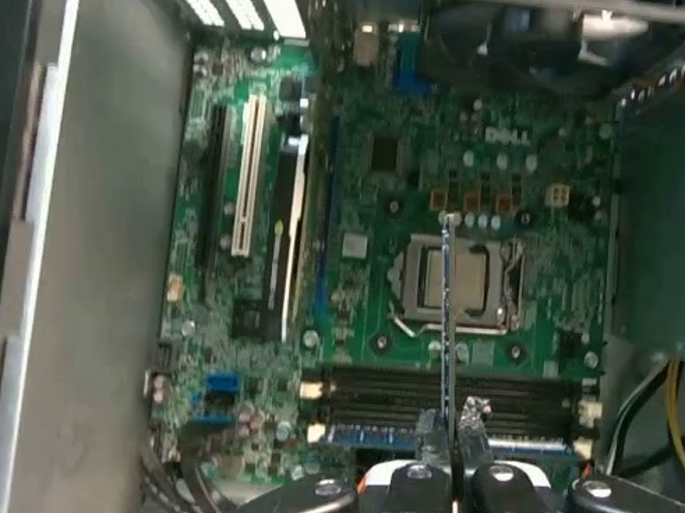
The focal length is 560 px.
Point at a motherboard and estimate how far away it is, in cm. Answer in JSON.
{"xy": [371, 158], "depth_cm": 31.3}
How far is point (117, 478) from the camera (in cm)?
26.9
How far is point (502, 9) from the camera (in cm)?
20.8
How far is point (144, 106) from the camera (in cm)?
26.5
